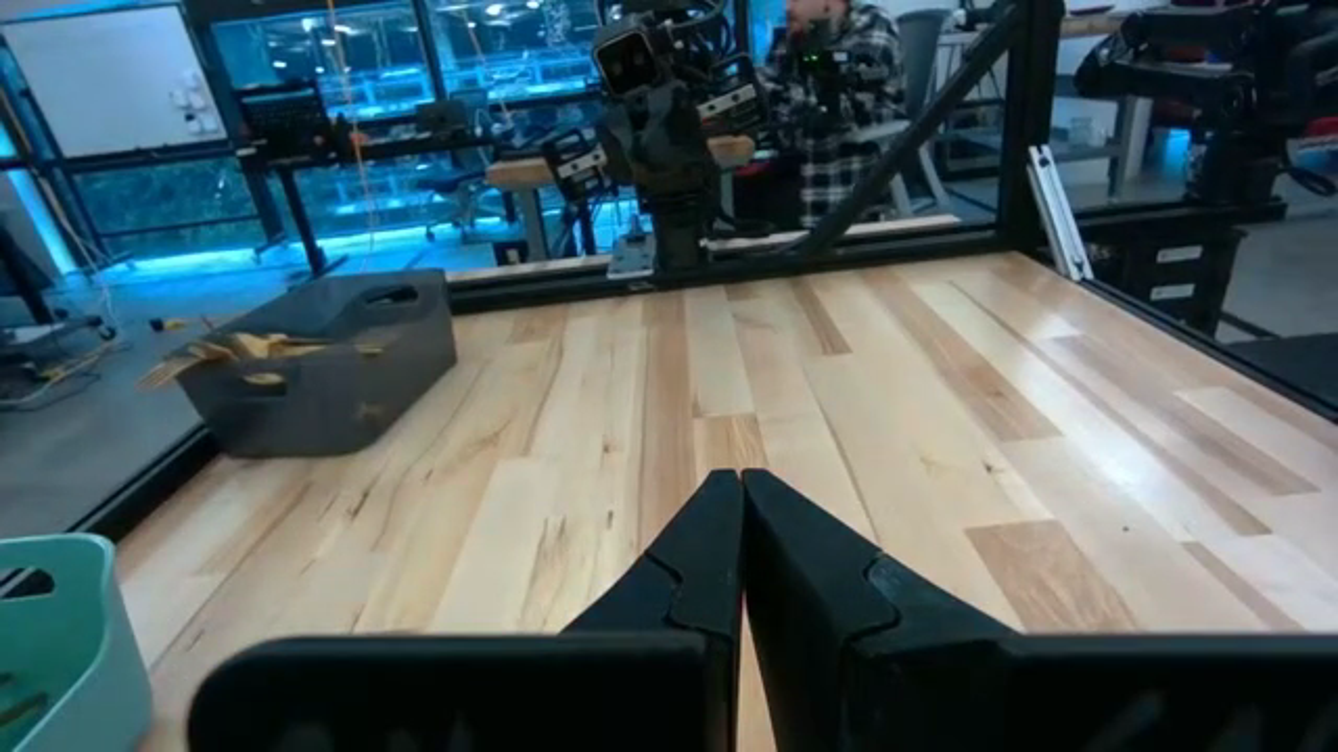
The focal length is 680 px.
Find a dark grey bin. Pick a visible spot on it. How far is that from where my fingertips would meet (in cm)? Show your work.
Where the fingertips would meet: at (738, 500), depth: about 11.0 cm
Dark grey bin: at (314, 416), depth: about 46.6 cm
Ahead = object depth - fingertip depth = 46.6 - 11.0 = 35.6 cm
Right of the fingertips: about -26.0 cm
Down from the fingertips: about 0.5 cm
Distance = sqrt(ahead^2 + right^2 + down^2) = sqrt(35.6^2 + (-26.0)^2 + 0.5^2) = 44.1 cm
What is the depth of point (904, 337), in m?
0.552
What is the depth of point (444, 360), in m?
0.595
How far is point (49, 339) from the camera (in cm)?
322.1
